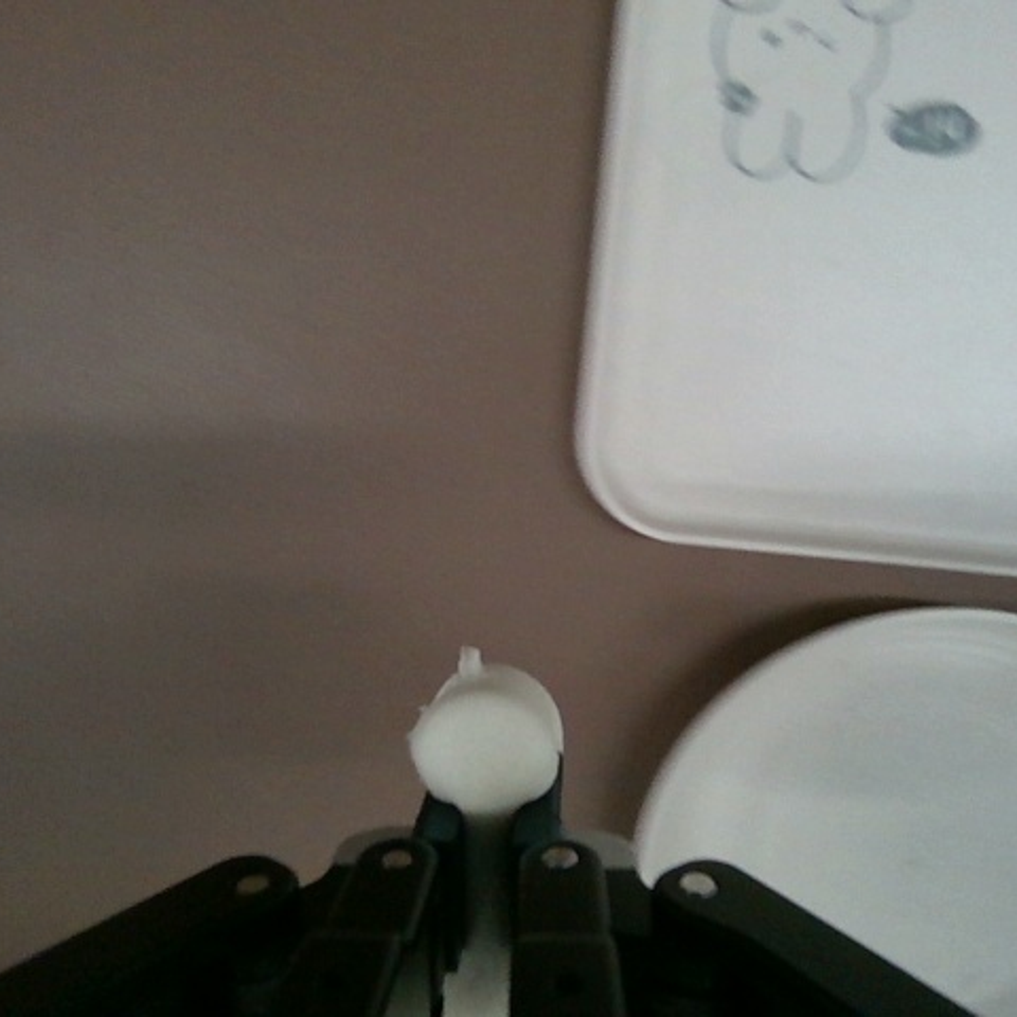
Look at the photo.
How does the plate at (924, 814) compare with the small pale bun at (484, 732) in distance from the camera? Answer closer or farther. Answer: farther
if the fingers only open to 3.4 cm, is the small pale bun at (484, 732) too wide for them? Answer: no
Toward which side of the frame must the plate at (924, 814) be moved to get to the small pale bun at (484, 732)? Say left or right. Answer: left
